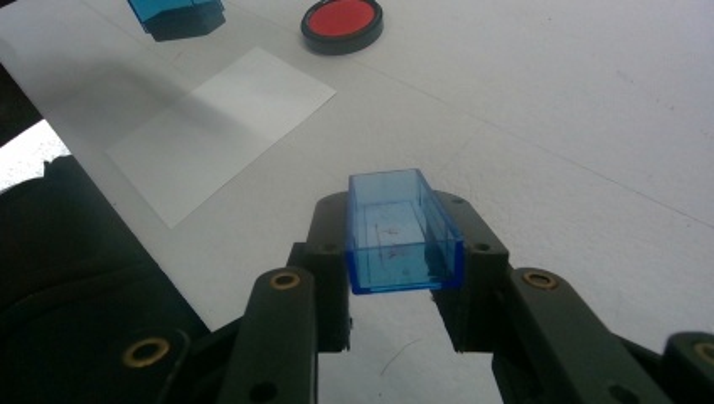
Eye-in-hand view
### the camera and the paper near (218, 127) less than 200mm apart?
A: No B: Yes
A

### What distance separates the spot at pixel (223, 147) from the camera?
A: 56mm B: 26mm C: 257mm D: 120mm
C

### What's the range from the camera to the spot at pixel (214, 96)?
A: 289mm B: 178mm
A

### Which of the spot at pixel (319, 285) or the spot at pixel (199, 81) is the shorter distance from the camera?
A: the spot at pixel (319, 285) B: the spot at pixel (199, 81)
A

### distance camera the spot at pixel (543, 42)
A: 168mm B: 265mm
B

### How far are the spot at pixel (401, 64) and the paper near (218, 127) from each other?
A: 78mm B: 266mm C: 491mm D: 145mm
D

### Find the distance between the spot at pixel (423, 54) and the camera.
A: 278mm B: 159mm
A

